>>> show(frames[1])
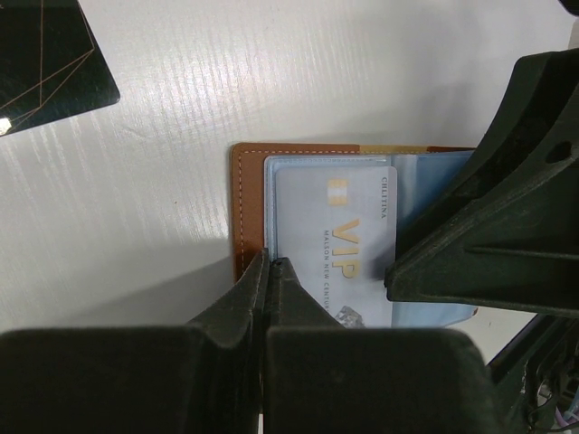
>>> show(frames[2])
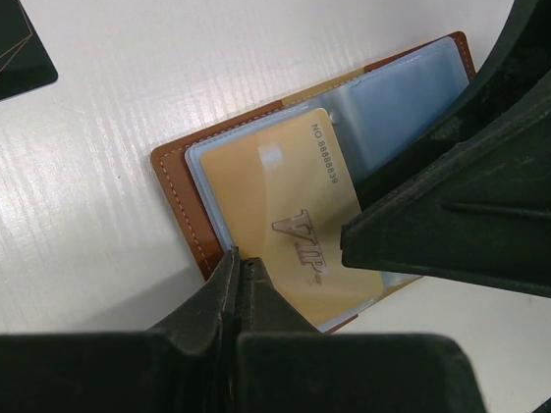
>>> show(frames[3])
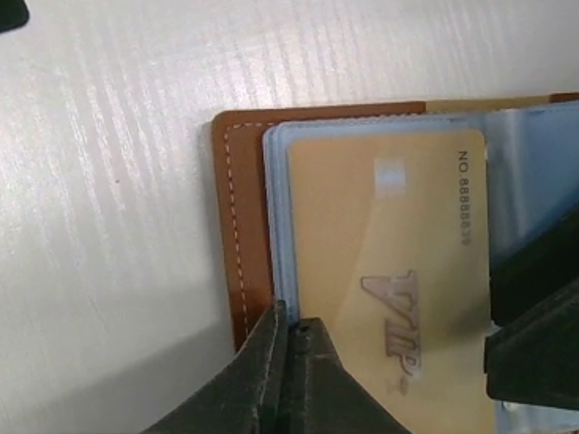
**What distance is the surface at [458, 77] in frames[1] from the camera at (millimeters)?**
221 millimetres

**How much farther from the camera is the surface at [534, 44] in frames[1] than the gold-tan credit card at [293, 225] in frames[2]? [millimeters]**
116 millimetres

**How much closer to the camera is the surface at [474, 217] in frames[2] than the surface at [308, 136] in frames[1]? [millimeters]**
43 millimetres

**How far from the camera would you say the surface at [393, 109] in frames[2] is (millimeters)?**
169 millimetres

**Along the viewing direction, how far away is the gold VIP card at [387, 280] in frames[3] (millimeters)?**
156 millimetres

